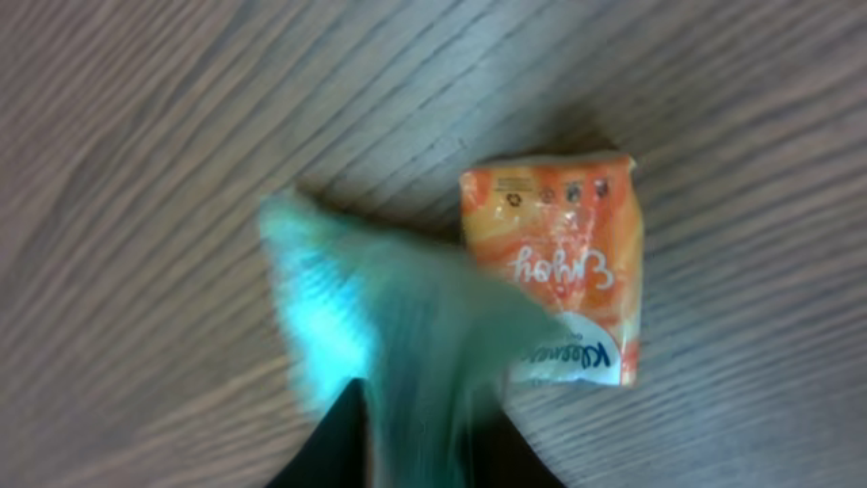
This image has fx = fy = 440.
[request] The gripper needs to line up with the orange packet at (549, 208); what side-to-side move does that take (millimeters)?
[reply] 35 right
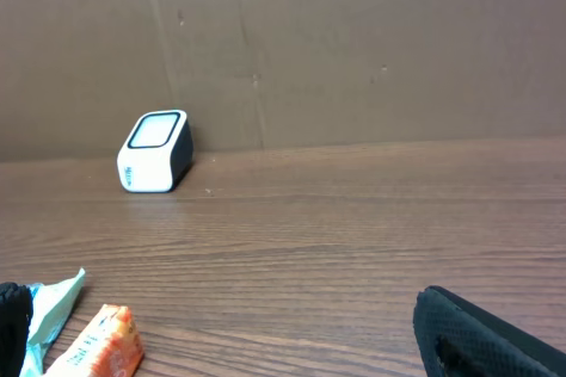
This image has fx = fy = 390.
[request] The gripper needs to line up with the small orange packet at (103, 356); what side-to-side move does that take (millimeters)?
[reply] 89 left
